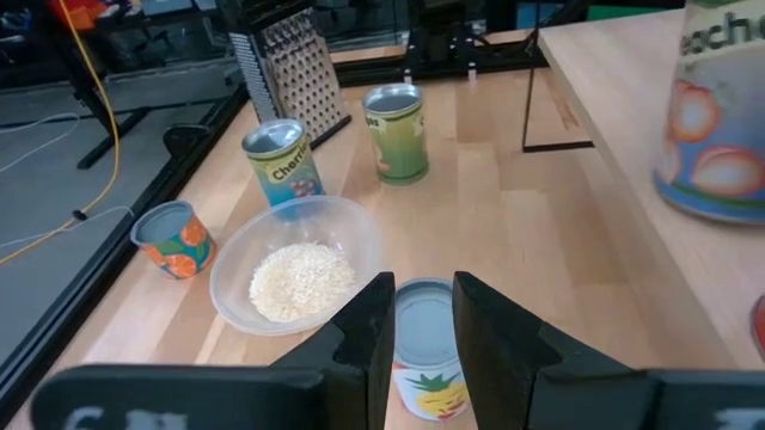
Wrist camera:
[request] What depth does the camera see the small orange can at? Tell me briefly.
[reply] The estimated depth of the small orange can from the camera is 0.388 m.
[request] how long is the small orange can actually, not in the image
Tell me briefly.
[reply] The object referred to as the small orange can is roughly 0.087 m long.
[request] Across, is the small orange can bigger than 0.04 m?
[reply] Yes.
